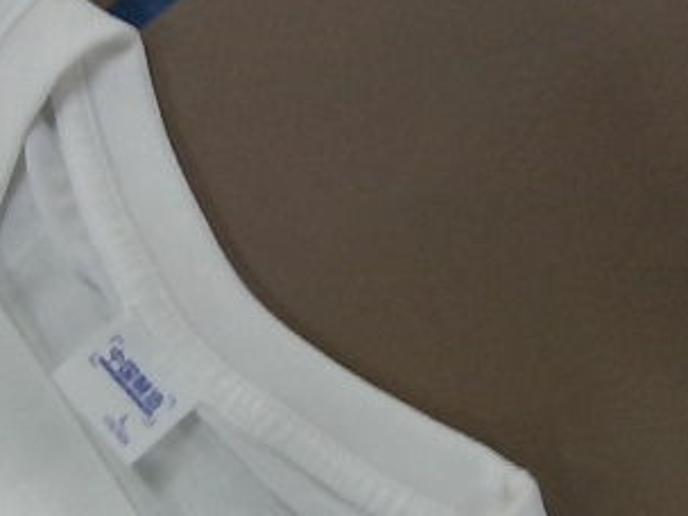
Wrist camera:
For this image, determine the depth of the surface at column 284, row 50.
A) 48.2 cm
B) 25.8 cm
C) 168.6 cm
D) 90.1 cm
B) 25.8 cm
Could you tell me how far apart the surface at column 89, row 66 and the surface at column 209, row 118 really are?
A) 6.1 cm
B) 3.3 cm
B) 3.3 cm
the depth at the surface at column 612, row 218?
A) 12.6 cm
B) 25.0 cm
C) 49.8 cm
B) 25.0 cm
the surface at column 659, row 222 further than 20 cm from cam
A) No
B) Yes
B) Yes
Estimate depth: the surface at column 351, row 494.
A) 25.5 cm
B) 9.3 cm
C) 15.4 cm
A) 25.5 cm
